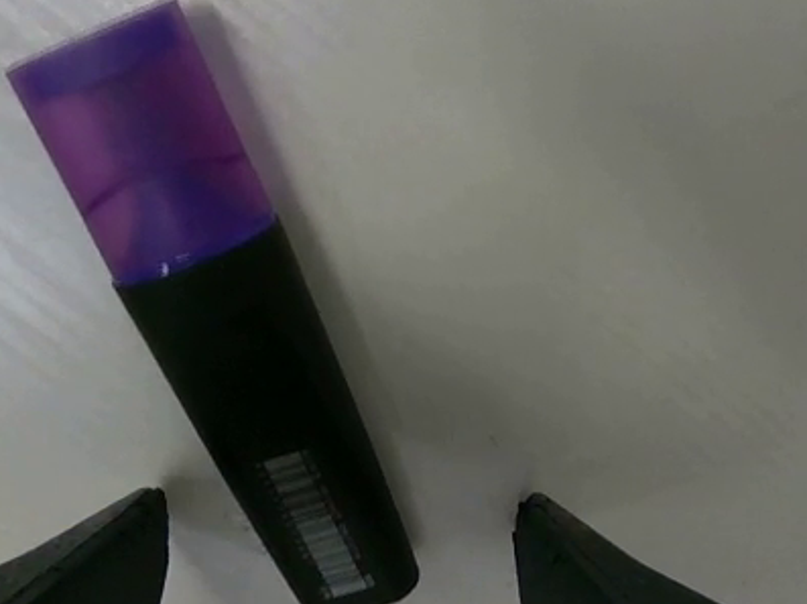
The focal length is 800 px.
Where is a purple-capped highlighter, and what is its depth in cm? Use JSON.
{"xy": [129, 114], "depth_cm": 10.5}
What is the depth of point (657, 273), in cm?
12.6
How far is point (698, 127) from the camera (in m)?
0.12
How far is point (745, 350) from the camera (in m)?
0.13
